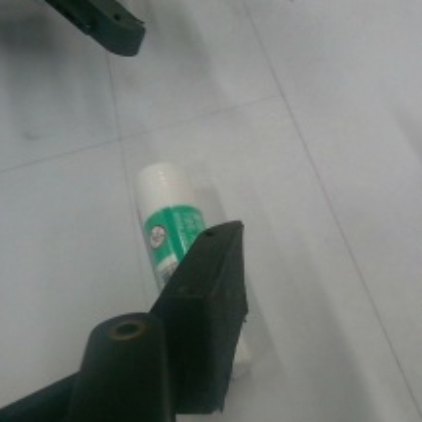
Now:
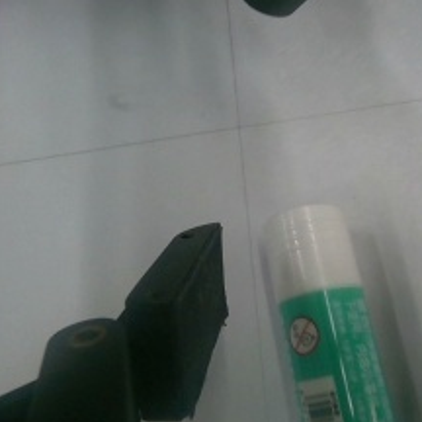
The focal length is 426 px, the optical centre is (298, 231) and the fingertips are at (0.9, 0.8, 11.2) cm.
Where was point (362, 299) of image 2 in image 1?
[197, 213]
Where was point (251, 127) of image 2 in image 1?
[128, 138]
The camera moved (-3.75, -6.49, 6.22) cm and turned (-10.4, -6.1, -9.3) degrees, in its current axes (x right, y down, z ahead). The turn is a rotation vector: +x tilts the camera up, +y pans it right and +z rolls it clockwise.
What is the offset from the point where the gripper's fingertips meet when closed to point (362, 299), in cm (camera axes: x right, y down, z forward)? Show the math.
In image 1: (197, 213)
Lens distortion: small
Without the rotation = (197, 213) rotated by (10.4, 6.1, 9.3) degrees = (252, 123)
Shift in y = 123 - 299 = -176 px
Pixels from centre = 123 - 231 = -108 px
Depth = (focal length * move down - pixels from centre * move ahead) / shift = (426 * (-6.49) - (-108) * 6.22) / (-176) = (-2764.74 - (-671.76)) / (-176) = -2092.98 / (-176) = 11.9 cm
Right of the camera = (x - centre x) * depth / focal length = (362 - 298) * 11.9 / 426 = 1.8 cm
Down from the camera = (y - centre y) * depth / focal length = (299 - 231) * 11.9 / 426 = 1.9 cm
From the fingertips = (right, down, depth) - fingertips = (1.8, 1.9, 11.9) - (0.9, 0.8, 11.2) = (0.9, 1.1, 0.7) cm
Is that point where the fingertips would close? maybe
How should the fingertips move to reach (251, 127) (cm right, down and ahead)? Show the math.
In image 1: (128, 138)
Lens distortion: small
Without the rotation = (128, 138) rotated by (10.4, 6.1, 9.3) degrees = (193, 34)
Shift in y = 34 - 127 = -93 px
Pixels from centre = 34 - 231 = -197 px
Depth = (focal length * move down - pixels from centre * move ahead) / shift = (426 * (-6.49) - (-197) * 6.22) / (-93) = (-2764.74 - (-1225.34)) / (-93) = -1539.4 / (-93) = 16.6 cm
Right of the camera = (x - centre x) * depth / focal length = (251 - 298) * 16.6 / 426 = -1.8 cm
Down from the camera = (y - centre y) * depth / focal length = (127 - 231) * 16.6 / 426 = -4.1 cm
From the fingertips = (right, down, depth) - fingertips = (-1.8, -4.1, 16.6) - (0.9, 0.8, 11.2) = (-2.7, -4.9, 5.4) cm
Is that point where the fingertips would close? no
